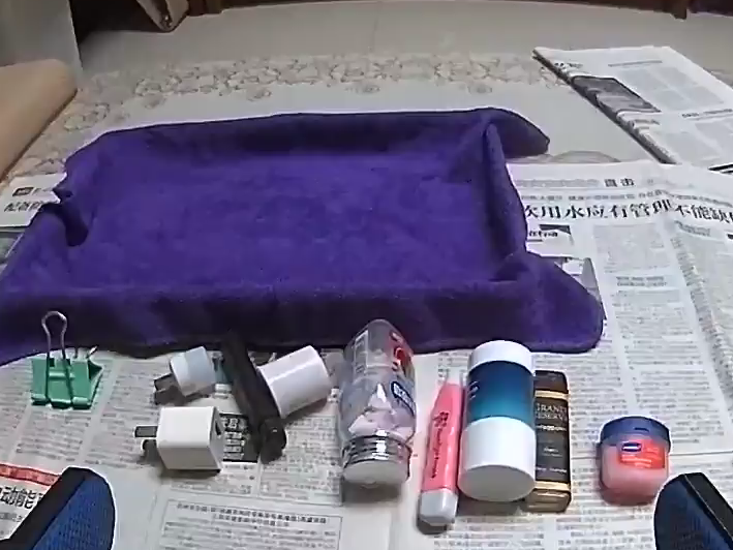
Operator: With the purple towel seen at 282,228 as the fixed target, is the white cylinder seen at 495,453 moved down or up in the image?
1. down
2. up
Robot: 2
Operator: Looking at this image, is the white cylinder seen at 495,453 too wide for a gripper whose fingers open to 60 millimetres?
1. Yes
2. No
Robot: 2
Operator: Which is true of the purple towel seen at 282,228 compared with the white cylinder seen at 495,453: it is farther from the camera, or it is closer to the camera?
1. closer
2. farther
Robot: 2
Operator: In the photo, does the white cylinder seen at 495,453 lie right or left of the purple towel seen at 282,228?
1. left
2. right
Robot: 2
